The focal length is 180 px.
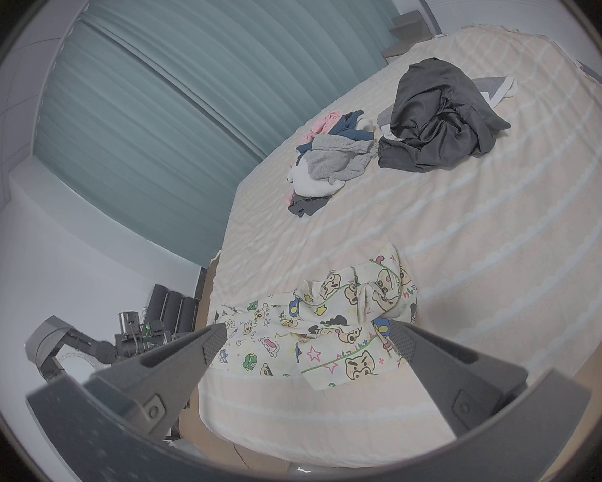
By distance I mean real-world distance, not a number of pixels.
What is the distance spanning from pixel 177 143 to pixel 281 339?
1.631m

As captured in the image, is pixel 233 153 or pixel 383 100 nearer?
pixel 383 100

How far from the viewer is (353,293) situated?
0.257 meters

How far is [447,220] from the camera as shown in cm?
24.1

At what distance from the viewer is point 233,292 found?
58.9 cm

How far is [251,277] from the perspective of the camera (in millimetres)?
549

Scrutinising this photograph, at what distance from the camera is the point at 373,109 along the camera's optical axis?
1.875ft

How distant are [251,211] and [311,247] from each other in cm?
51.5

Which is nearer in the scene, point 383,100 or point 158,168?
point 383,100

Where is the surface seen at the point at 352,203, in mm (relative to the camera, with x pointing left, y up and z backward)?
(-126, 91, -414)

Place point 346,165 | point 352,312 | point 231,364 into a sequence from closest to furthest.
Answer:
point 352,312 < point 231,364 < point 346,165

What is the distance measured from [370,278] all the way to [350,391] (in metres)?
0.186

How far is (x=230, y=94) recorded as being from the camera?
99.5 cm

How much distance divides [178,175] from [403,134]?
68.20 inches

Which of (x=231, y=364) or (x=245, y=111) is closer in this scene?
(x=231, y=364)

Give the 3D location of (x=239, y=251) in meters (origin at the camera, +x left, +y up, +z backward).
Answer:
(0.261, -0.046, -0.721)

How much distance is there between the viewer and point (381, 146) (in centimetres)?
42.9

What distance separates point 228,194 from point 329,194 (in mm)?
1420

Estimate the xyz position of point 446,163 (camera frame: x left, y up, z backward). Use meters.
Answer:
(-0.286, 0.152, -0.264)

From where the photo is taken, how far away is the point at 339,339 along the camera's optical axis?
0.833 feet

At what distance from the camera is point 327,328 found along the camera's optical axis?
10.91 inches

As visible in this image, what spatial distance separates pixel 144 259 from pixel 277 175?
6.114 ft

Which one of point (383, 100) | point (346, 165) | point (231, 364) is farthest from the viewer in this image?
point (383, 100)
